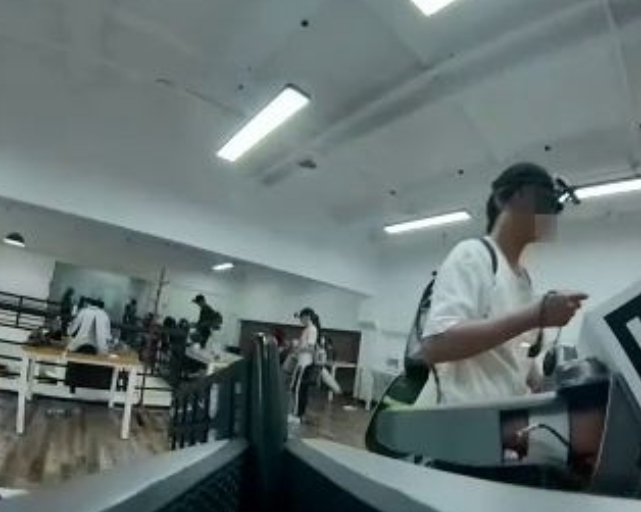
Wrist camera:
Based on this photo, what's the distance between the surface at column 86, row 66 and the surface at column 31, row 376?
about 3.35 m
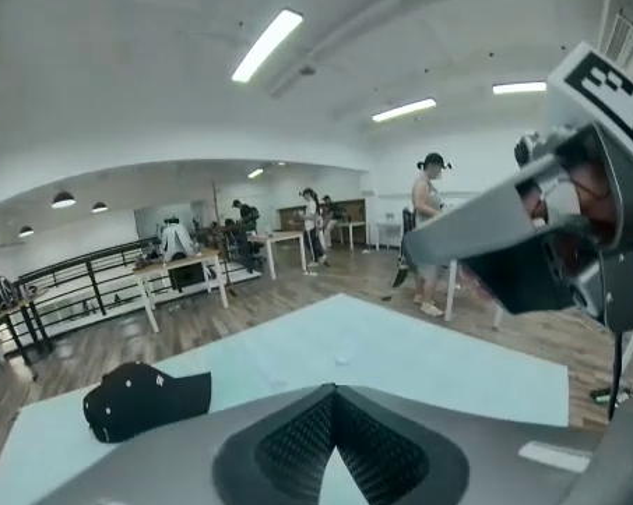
Based on this photo, what's the distance between the surface at column 289, row 299 and the surface at column 358, row 278?
about 1.21 m
